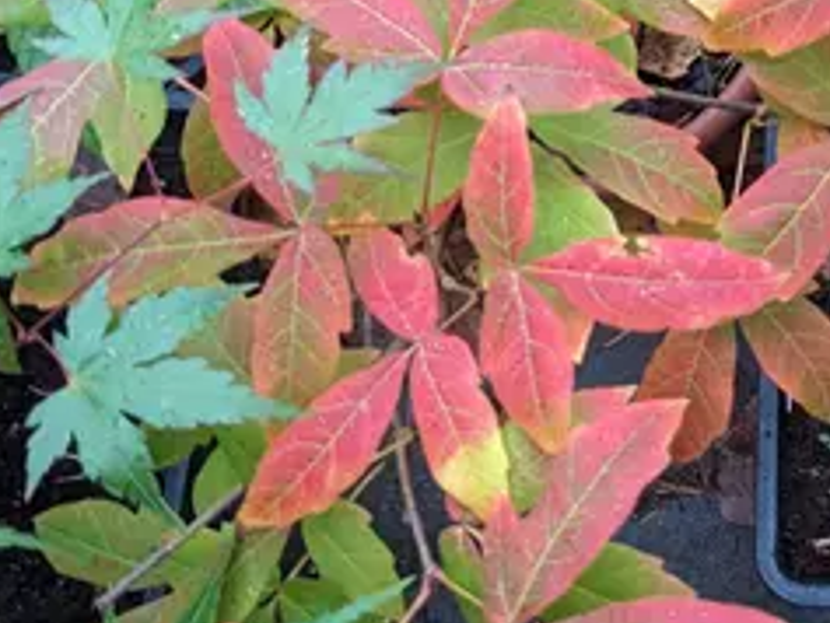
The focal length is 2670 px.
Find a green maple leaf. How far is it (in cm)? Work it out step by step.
Position in the image: (134, 386)
Endpoints: (29, 453), (236, 295)
Size in the image = √((236 − 29)² + (453 − 295)²) = 260 px
Real size ≈ 6.7 cm
Depth = focal length × real size ÷ size in the image = 2670 × 6.7 ÷ 260 = 68.8 cm
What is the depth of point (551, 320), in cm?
72.8
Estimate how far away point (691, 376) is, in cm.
82.6
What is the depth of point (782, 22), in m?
0.76
